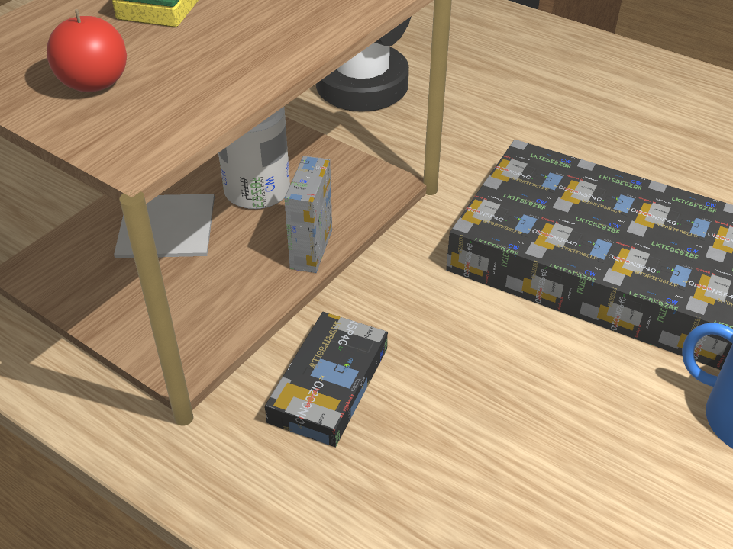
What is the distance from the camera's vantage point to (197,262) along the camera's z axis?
3.023 ft

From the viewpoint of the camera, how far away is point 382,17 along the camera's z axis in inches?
31.36

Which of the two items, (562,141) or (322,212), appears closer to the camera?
(322,212)

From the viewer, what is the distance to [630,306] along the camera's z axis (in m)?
0.842

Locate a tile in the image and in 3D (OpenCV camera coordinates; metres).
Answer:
[175,226], at (-0.204, -0.052, 0.954)

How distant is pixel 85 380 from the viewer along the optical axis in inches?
32.61

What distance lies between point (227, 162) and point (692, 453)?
534 mm

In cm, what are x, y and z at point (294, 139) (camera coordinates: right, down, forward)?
(-8.6, -16.2, 107.3)

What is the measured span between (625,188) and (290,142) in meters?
0.390

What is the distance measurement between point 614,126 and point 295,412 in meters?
0.588

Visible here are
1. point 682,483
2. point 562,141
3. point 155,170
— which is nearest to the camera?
point 155,170

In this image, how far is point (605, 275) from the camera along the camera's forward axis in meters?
0.849

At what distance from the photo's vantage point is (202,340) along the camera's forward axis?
2.777 ft

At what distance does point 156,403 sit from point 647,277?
471 millimetres

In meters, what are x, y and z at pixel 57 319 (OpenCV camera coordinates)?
(-0.298, 0.044, 0.865)

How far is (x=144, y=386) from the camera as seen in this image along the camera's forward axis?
2.665 ft

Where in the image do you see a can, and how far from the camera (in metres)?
(257, 165), 0.935 metres

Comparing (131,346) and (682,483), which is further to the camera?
(131,346)

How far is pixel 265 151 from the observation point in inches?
36.49
